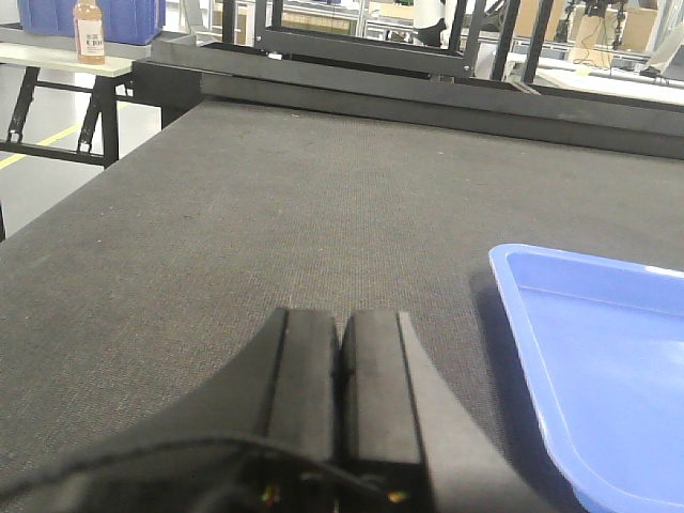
Q: Which one is farther, camera-wise: the surface at 93,399 or the brown bottle? Answer "absent" if you can't see it.
A: The brown bottle
